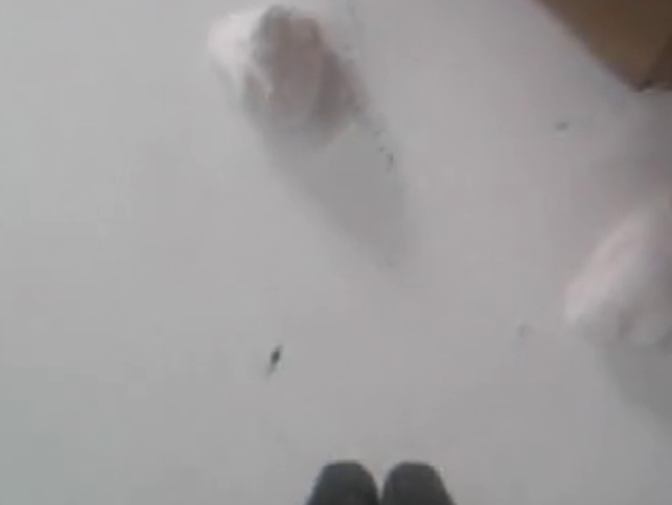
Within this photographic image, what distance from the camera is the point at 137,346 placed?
20.1 centimetres

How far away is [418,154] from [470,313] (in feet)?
0.100

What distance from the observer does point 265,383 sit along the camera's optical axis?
0.195 meters

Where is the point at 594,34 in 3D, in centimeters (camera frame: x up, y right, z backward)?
(3.5, 4.1, -16.3)

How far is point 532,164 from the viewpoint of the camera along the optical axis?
18.0cm

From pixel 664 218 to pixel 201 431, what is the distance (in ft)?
0.313

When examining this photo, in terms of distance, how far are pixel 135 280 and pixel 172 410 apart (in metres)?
0.027

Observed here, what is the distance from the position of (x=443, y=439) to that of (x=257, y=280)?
0.151 ft

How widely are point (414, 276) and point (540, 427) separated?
0.036 meters

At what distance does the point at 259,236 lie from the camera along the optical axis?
7.61 inches

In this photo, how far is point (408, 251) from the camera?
186mm

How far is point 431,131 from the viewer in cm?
18.4

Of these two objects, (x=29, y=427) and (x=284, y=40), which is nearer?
(x=284, y=40)

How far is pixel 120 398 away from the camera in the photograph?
0.203 metres

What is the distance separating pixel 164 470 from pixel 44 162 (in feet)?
0.214

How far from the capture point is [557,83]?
0.584 ft

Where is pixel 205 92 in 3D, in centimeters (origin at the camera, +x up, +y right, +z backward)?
(3.0, -2.5, -19.4)

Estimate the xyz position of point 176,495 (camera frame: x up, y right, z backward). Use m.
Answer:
(-0.048, -0.031, -0.201)

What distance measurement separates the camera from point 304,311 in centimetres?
19.2
